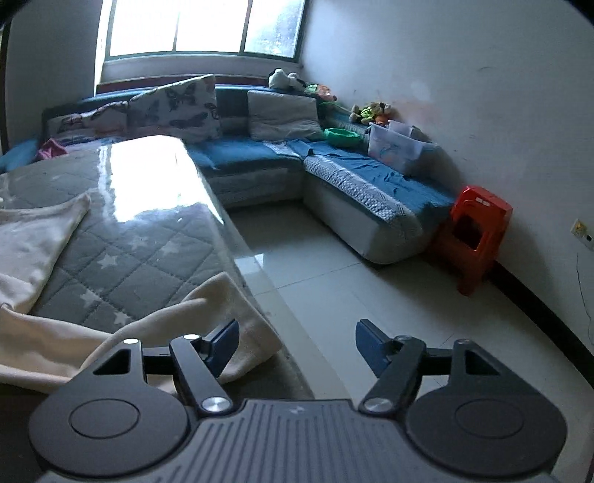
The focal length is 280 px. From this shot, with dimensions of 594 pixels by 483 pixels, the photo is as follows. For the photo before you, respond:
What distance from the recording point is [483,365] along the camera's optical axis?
0.067 meters

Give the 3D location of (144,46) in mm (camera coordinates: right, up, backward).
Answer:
(-1451, 1979, -1711)

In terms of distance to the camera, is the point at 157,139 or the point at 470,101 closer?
the point at 157,139

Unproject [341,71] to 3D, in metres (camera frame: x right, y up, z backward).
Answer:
(0.409, 1.742, -2.141)

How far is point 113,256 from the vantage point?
21.7 cm

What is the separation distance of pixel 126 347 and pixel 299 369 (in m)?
0.120

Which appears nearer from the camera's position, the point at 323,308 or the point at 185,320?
the point at 185,320

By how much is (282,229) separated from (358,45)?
6.078 ft

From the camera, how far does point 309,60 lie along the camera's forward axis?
2.444m

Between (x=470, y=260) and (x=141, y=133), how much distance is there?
213.7 centimetres

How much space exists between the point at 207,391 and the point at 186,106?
1.951 metres

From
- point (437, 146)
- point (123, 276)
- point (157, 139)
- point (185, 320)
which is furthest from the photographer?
point (437, 146)

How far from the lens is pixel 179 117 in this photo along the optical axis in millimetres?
1545

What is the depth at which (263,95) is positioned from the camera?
1.840 m

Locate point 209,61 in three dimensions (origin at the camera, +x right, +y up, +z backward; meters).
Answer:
(-0.858, 1.893, -2.066)

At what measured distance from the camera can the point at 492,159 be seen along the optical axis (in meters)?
1.303

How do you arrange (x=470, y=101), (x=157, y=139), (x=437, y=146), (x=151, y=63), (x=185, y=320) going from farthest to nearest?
(x=151, y=63) → (x=437, y=146) → (x=470, y=101) → (x=157, y=139) → (x=185, y=320)

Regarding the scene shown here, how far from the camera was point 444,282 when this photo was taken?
1419 mm

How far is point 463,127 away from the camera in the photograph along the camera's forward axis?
1.406 metres

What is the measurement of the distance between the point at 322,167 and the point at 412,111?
3.005ft

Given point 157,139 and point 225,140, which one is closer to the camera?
point 157,139

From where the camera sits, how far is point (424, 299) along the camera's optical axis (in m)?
1.278

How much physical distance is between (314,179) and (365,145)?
23.41 inches
